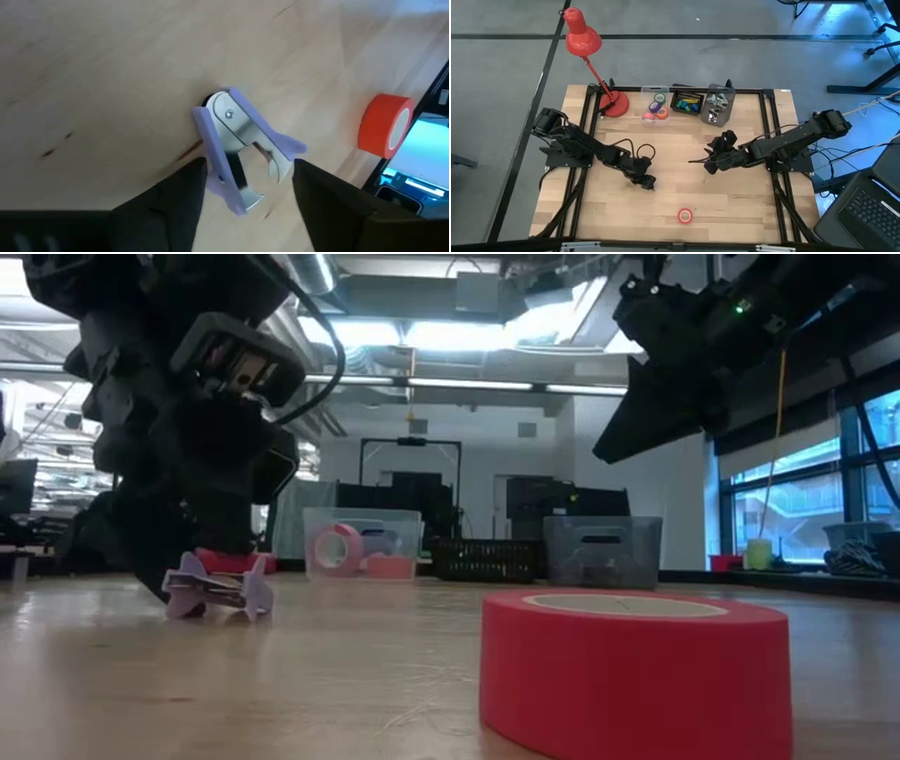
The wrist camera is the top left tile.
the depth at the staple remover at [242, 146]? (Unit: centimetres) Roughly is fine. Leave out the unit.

10

